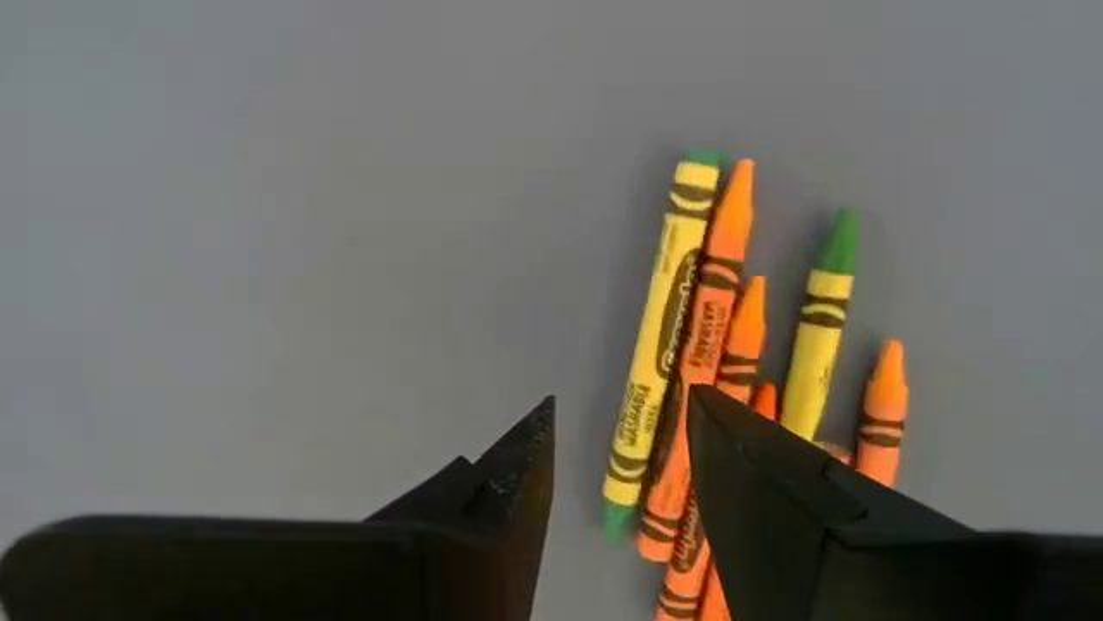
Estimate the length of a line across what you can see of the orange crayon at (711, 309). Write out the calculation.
Actual size ≈ 9.4 cm
Endpoints: (652, 560), (747, 161)
Size in the image = √((747 - 652)² + (560 - 161)²) = 410 px
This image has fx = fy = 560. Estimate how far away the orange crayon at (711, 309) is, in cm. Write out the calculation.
Distance = focal length × actual size / size in the image = 560 × 9.4 / 410 = 12.8 cm
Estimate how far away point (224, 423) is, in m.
0.14
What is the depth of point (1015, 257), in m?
0.12
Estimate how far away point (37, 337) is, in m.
0.13
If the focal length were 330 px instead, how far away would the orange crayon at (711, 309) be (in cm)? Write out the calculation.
Distance = focal length × actual size / size in the image = 330 × 9.4 / 410 = 7.6 cm
